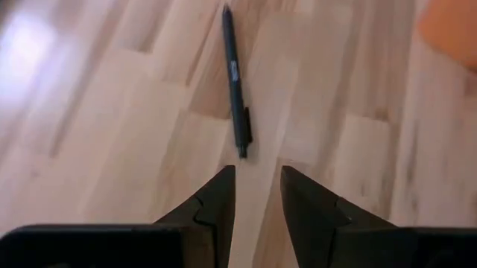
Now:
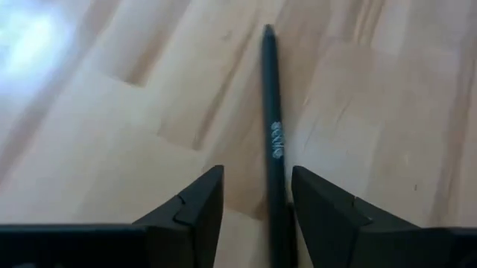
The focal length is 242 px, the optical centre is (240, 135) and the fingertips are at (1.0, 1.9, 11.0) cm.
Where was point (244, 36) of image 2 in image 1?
[211, 14]
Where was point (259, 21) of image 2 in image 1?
[221, 3]
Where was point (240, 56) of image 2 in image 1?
[210, 27]
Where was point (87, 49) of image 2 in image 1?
[111, 34]
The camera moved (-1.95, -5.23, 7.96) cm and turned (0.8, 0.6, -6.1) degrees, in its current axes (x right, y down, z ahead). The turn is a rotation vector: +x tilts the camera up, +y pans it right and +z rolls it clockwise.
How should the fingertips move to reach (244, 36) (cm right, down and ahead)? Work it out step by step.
In image 1: (211, 14)
Lens distortion: small
With the camera's turn undone = (211, 14) rotated by (-0.8, -0.6, 6.1) degrees = (221, 16)
Shift in x = 221 - 244 = -23 px
Pixels from centre = 221 - 240 = -19 px
Depth = (focal length × move right - pixels from centre × move ahead) / shift = (242 × (-1.95) - (-19) × 7.96) / (-23) = (-471.9 - (-151.24)) / (-23) = -320.66 / (-23) = 13.9 cm
Right of the camera = (x - centre x) × depth / focal length = (244 - 240) × 13.9 / 242 = 0.2 cm
Down from the camera = (y - centre y) × depth / focal length = (36 - 135) × 13.9 / 242 = -5.7 cm
From the fingertips = (right, down, depth) - fingertips = (0.2, -5.7, 13.9) - (1.0, 1.9, 11.0) = (-0.8, -7.6, 2.9) cm
Between the fingers? no
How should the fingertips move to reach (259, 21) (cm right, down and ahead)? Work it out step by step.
In image 1: (221, 3)
Lens distortion: small
With the camera's turn undone = (221, 3) rotated by (-0.8, -0.6, 6.1) degrees = (232, 6)
Shift in x = 232 - 259 = -27 px
Pixels from centre = 232 - 240 = -8 px
Depth = (focal length × move right - pixels from centre × move ahead) / shift = (242 × (-1.95) - (-8) × 7.96) / (-27) = (-471.9 - (-63.68)) / (-27) = -408.22 / (-27) = 15.1 cm
Right of the camera = (x - centre x) × depth / focal length = (259 - 240) × 15.1 / 242 = 1.2 cm
Down from the camera = (y - centre y) × depth / focal length = (21 - 135) × 15.1 / 242 = -7.1 cm
From the fingertips = (right, down, depth) - fingertips = (1.2, -7.1, 15.1) - (1.0, 1.9, 11.0) = (0.2, -9.0, 4.1) cm
Between the fingers? no
